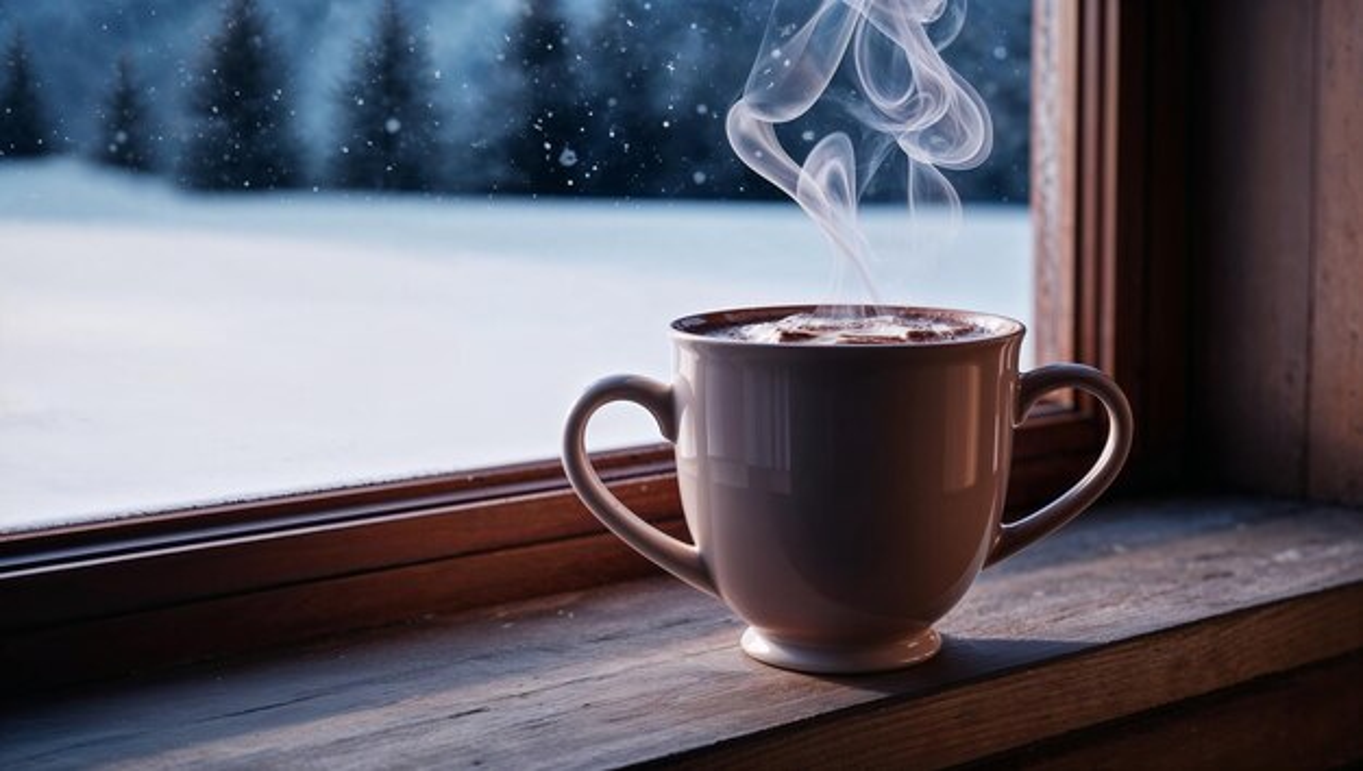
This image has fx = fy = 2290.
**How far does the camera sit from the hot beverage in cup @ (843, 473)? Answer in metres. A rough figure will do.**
~0.56 m.

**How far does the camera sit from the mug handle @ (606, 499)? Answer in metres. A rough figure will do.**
~0.59 m.

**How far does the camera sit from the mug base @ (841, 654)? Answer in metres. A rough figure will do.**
~0.59 m.

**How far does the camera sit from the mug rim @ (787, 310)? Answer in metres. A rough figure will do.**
~0.62 m.

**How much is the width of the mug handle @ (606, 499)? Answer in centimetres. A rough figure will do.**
~3 cm.

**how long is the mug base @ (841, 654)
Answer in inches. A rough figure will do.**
~2 in.

